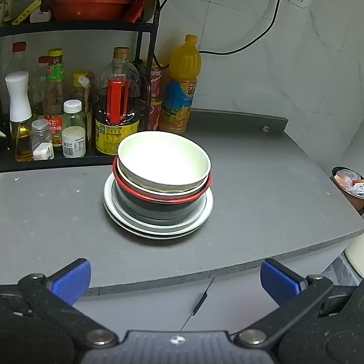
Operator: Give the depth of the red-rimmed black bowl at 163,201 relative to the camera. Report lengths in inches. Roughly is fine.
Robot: Estimated at 15 in.
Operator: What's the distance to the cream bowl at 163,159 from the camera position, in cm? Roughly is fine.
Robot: Maybe 46 cm.
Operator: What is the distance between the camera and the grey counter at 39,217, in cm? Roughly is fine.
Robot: Close to 43 cm.
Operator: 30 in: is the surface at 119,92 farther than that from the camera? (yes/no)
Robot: no
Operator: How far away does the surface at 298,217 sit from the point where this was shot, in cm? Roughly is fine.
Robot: Around 58 cm.
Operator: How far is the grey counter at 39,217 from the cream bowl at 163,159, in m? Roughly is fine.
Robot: approx 0.26 m
